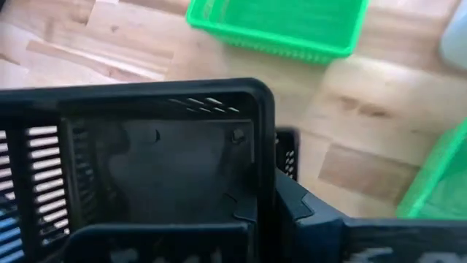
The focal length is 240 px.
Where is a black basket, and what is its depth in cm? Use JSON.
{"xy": [93, 137], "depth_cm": 14.9}
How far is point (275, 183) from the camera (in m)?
0.078
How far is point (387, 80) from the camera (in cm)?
23.2
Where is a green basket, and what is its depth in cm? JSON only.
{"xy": [307, 30], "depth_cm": 25.7}
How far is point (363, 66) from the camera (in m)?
0.240
